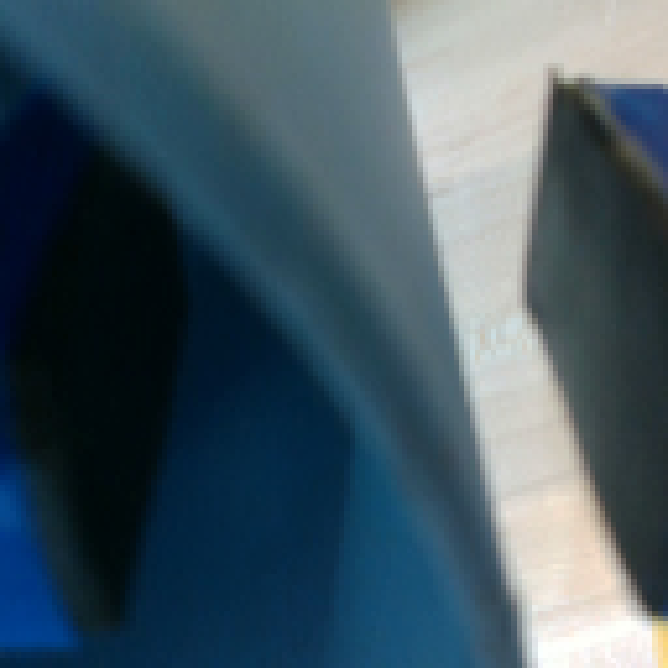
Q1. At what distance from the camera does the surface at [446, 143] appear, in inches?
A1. 5.3 inches.

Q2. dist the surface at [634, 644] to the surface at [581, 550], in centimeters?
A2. 4.2 centimeters.

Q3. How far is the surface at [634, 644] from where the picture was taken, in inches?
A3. 8.0 inches.

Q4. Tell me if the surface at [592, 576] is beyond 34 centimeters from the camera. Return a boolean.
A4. False

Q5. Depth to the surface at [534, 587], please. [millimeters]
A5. 189 millimeters.

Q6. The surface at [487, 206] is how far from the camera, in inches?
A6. 5.3 inches.

